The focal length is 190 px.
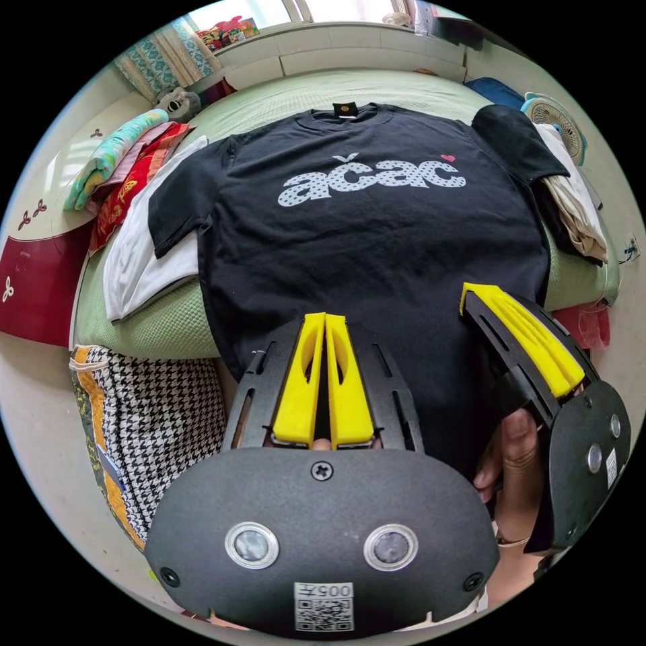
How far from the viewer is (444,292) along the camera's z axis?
7.27 inches

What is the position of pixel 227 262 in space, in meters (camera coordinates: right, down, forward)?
(-0.138, -0.092, 0.237)

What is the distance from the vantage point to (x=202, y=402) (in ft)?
1.816

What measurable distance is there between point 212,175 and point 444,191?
0.408 metres

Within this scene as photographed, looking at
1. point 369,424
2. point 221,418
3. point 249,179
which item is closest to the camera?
point 369,424

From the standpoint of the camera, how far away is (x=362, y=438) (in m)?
0.063

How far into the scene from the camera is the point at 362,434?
2.48 inches

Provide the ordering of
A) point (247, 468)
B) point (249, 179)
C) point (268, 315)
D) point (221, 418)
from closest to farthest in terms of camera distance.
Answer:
1. point (247, 468)
2. point (268, 315)
3. point (249, 179)
4. point (221, 418)

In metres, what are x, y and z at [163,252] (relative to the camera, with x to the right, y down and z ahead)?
(-0.287, -0.135, 0.244)

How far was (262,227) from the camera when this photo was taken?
0.781 feet

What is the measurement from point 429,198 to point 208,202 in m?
0.353

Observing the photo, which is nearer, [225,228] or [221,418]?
[225,228]

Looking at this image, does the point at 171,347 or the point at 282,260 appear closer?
the point at 282,260

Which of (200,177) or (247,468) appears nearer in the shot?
(247,468)

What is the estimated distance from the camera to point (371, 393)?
0.077 meters

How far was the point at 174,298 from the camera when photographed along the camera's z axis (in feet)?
0.839

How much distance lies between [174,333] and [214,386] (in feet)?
1.542

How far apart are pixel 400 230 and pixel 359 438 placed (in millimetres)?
234

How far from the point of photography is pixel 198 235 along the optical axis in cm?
23.7

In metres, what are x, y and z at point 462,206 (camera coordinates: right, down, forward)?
(0.200, -0.176, 0.198)

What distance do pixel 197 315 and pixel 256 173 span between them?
0.272m

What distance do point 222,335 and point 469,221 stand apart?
380mm

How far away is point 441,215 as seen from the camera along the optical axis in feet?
0.660
